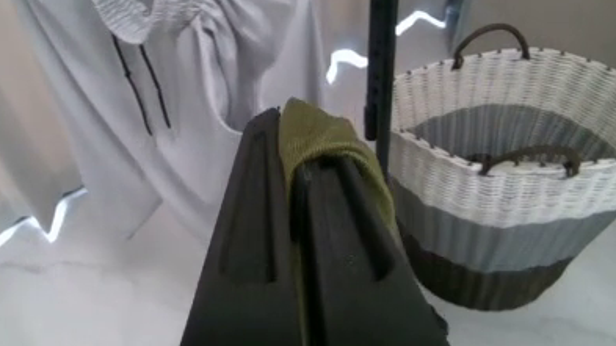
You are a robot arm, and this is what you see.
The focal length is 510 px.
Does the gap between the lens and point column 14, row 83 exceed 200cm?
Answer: no
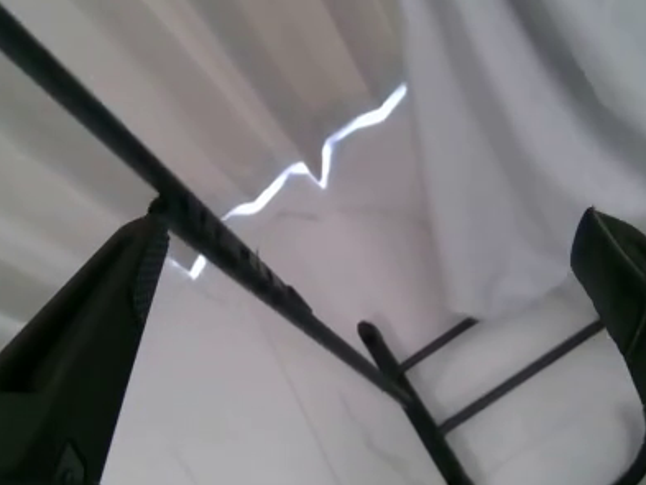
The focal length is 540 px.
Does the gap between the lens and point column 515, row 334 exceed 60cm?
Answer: yes
